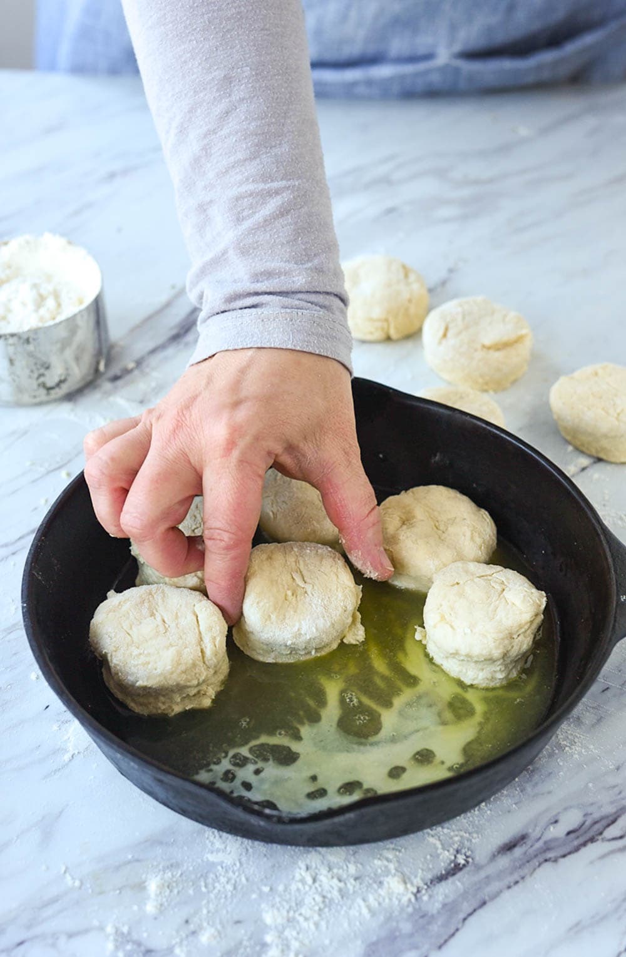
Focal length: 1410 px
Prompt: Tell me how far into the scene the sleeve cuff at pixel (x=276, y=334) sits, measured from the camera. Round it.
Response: 27 inches

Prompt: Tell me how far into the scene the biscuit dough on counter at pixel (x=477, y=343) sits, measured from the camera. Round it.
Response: 35 inches

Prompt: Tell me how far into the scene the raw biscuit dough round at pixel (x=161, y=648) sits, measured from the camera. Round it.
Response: 27 inches

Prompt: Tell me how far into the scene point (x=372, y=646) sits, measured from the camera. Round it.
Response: 29 inches

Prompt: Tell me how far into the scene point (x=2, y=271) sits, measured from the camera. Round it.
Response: 36 inches

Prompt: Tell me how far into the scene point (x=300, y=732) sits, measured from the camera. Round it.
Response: 27 inches

